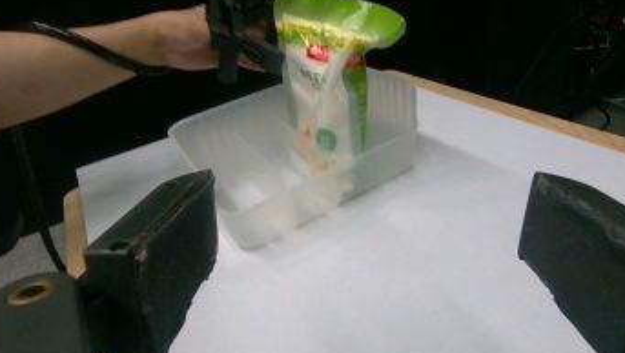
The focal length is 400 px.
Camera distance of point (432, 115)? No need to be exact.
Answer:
It's about 53cm away.
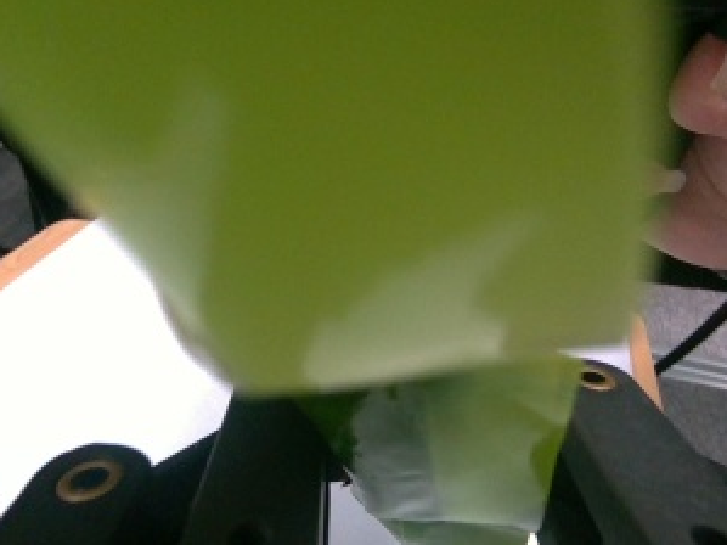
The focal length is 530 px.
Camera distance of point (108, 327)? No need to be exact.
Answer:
It's about 41cm away.
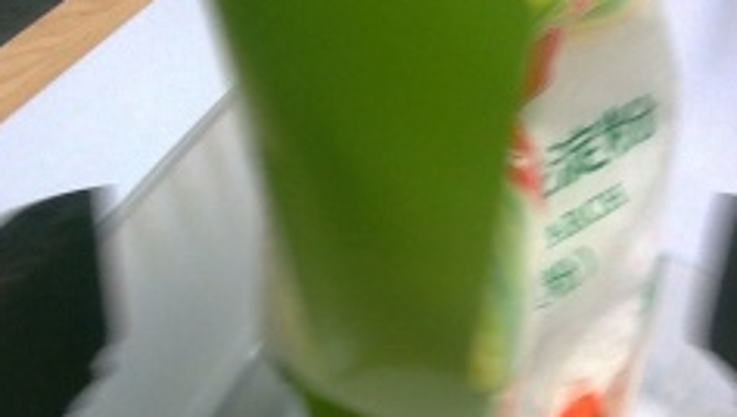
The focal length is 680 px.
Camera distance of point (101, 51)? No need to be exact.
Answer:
It's about 33cm away.
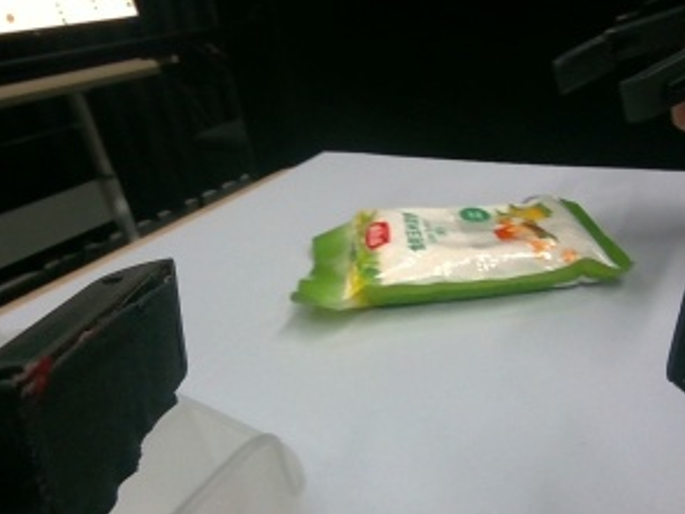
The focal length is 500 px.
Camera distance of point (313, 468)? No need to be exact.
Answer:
It's about 23cm away.
